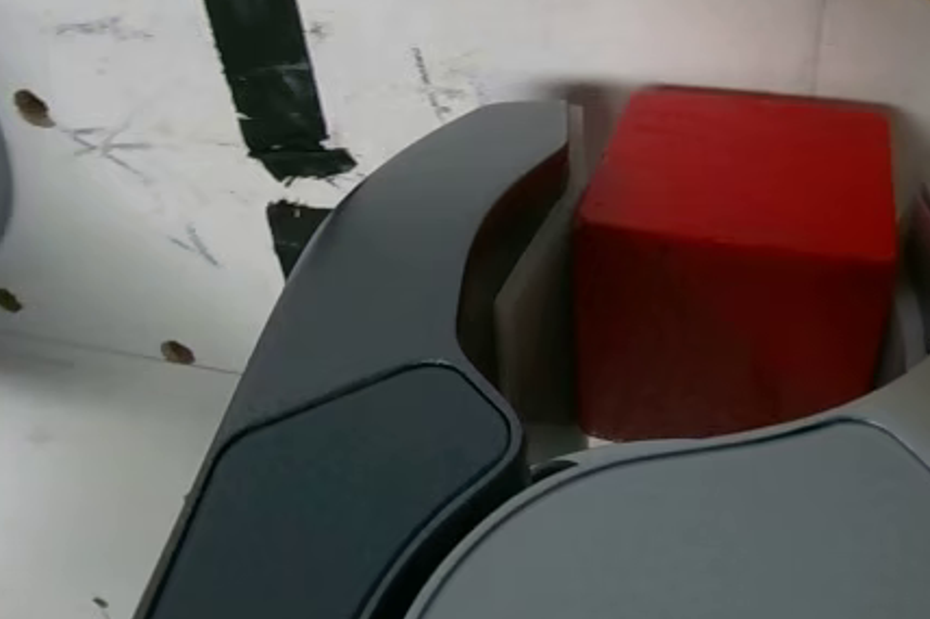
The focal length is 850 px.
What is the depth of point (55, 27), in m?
0.170
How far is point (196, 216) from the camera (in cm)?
18.9
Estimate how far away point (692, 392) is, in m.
0.116
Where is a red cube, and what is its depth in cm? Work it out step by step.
Position in the image: (737, 237)
Edge pixels: (574, 264), (894, 264)
Apparent span = 894 - 574 = 320 px
True span ≈ 3.9 cm
Distance from the camera = focal length · true span / apparent span = 850 · 3.9 / 320 = 10.4 cm
